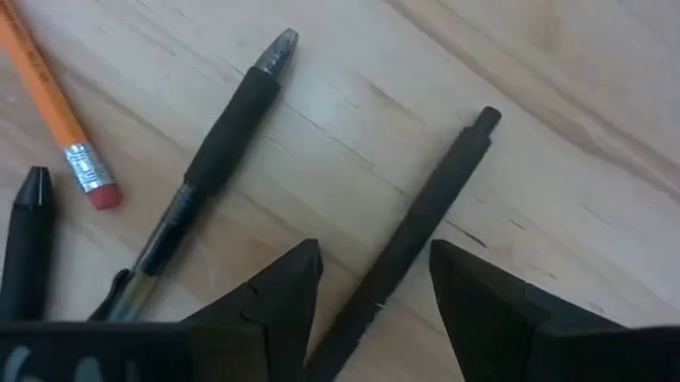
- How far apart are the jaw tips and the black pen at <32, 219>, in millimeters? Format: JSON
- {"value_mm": 101}
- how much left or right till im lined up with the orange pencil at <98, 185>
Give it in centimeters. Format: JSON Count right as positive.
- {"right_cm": -8.1}
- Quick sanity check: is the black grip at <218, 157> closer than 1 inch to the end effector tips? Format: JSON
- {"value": false}
